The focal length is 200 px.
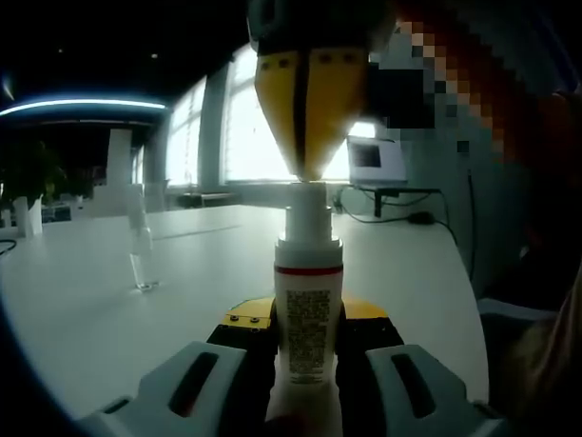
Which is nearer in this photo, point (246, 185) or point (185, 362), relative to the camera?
point (185, 362)

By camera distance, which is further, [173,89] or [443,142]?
[173,89]

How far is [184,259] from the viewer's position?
29.4 centimetres

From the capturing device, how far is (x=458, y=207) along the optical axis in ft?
2.653

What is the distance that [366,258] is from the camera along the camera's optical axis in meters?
0.295

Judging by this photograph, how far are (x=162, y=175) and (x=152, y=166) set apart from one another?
79.2 cm

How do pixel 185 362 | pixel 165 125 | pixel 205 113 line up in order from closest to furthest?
pixel 185 362, pixel 205 113, pixel 165 125

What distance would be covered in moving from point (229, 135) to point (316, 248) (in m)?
2.565

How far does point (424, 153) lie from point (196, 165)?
2.949m

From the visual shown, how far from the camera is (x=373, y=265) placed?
266 mm

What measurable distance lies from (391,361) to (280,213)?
32.22 inches

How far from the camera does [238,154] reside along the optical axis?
7.206 ft

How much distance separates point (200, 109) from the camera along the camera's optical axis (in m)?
2.753

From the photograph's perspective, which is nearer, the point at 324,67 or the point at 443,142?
the point at 324,67

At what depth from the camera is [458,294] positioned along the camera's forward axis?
0.476ft

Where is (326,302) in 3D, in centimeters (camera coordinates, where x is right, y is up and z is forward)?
(1.4, -3.4, 7.5)

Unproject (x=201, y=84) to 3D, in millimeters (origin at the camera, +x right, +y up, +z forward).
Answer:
(-1649, 2379, 2766)

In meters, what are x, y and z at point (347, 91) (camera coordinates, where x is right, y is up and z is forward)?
(0.021, 0.048, 0.064)

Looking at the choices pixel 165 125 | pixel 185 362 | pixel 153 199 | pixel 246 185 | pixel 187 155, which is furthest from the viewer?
pixel 165 125

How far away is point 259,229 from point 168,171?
3874 millimetres

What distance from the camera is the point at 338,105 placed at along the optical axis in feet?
0.214

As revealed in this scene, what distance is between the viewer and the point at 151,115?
3555mm

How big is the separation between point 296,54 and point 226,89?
2947 millimetres
